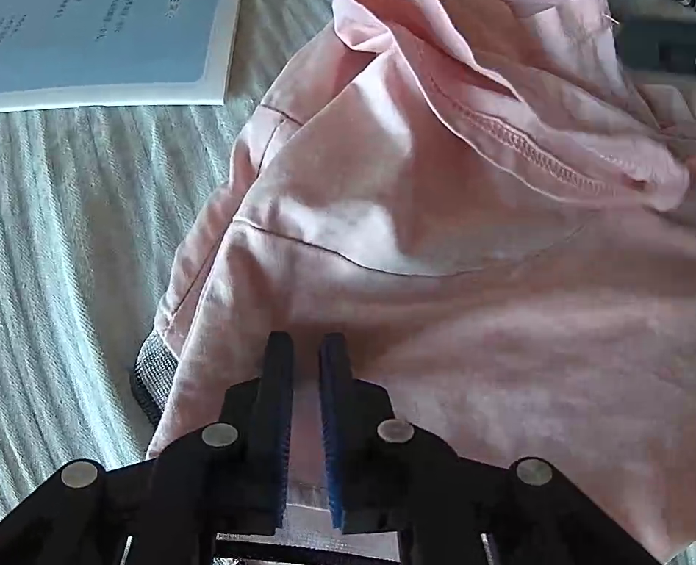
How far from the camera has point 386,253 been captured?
129 mm

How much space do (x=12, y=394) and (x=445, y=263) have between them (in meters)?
0.144

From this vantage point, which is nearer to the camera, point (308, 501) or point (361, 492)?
point (361, 492)

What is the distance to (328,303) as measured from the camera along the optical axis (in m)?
0.128

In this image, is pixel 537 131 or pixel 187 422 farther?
pixel 537 131

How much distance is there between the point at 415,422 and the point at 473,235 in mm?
59

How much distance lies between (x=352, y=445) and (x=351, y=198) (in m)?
0.071

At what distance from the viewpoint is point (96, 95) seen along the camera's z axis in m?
0.140

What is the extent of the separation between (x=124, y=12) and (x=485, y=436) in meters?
0.212

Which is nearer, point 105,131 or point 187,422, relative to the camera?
point 187,422

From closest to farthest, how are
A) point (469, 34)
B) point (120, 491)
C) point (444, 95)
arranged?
point (120, 491) < point (444, 95) < point (469, 34)

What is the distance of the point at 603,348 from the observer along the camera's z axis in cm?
13.4

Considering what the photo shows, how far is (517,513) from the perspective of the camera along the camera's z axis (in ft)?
0.221

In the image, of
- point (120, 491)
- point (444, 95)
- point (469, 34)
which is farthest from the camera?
point (469, 34)

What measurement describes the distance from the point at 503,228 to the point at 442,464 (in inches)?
3.42

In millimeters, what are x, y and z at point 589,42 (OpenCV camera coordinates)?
(107, -97, 154)

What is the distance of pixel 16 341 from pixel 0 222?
0.146 ft

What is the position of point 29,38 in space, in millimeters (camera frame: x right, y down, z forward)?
(-139, -105, 141)

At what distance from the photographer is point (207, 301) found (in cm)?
12.0

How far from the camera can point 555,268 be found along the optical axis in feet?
0.461

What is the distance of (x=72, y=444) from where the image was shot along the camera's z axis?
11.4 cm

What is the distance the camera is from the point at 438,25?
0.439 feet

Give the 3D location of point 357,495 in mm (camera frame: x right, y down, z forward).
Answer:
(2, 38, 74)
